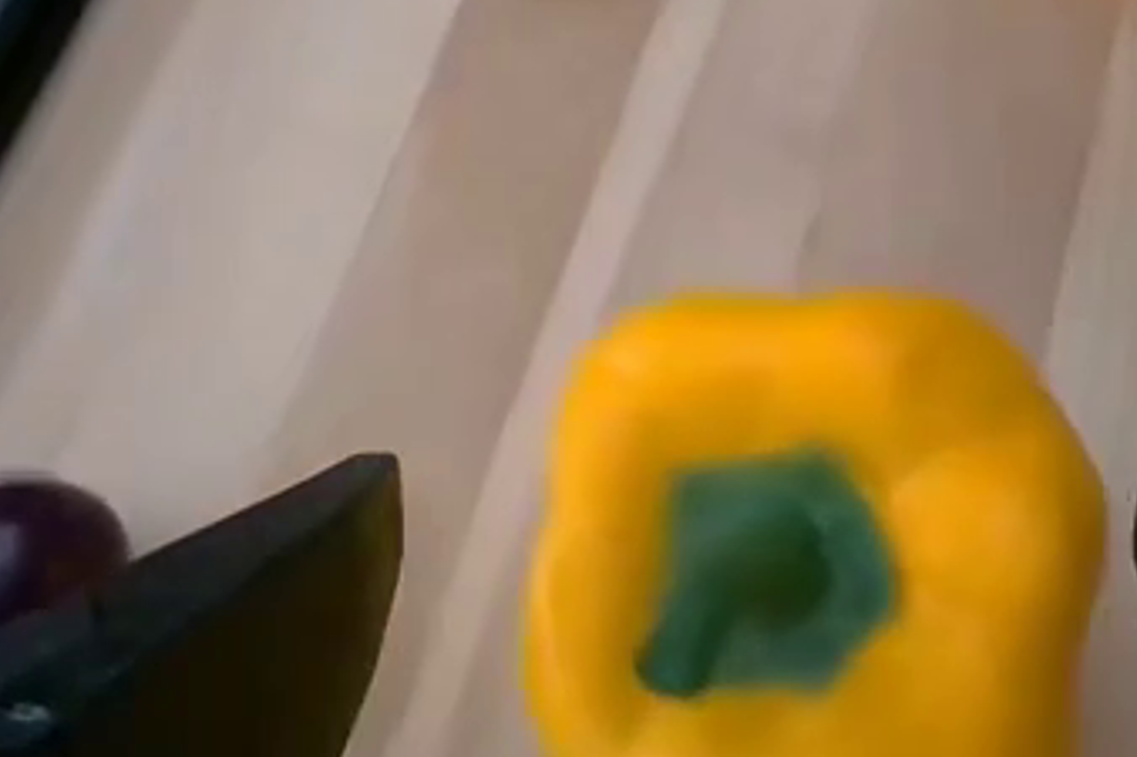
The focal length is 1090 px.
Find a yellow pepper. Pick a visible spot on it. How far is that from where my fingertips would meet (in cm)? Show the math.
Where the fingertips would meet: pixel (783, 501), depth ≈ 11.0 cm
Yellow pepper: pixel (819, 556), depth ≈ 12.0 cm
Forward = object depth − fingertip depth = 12.0 − 11.0 = 1.0 cm
Right of the fingertips ≈ 0.5 cm
Down from the fingertips ≈ 0.8 cm
Total distance = √(forward² + right² + down²) = √(1.0² + 0.5² + 0.8²) = 1.4 cm
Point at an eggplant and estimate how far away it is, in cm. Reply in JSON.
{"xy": [11, 550], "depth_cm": 17.8}
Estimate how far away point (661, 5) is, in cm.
24.2
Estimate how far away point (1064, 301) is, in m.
0.20
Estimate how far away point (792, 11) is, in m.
0.23
